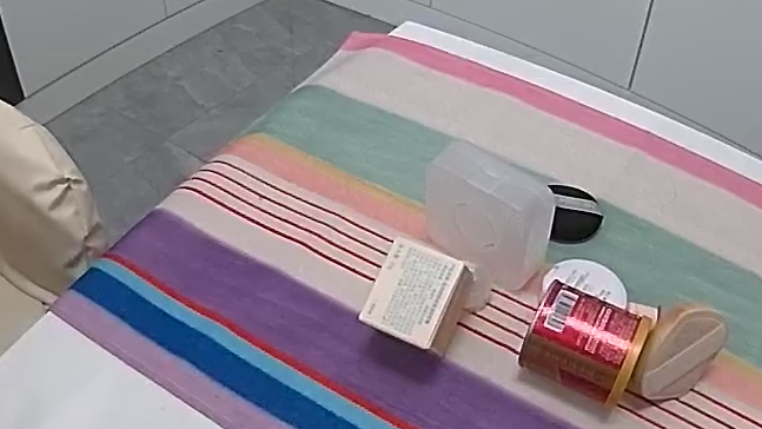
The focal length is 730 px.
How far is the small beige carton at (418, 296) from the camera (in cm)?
39.1
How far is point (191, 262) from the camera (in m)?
0.479
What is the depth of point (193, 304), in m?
0.456
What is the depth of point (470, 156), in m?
0.434
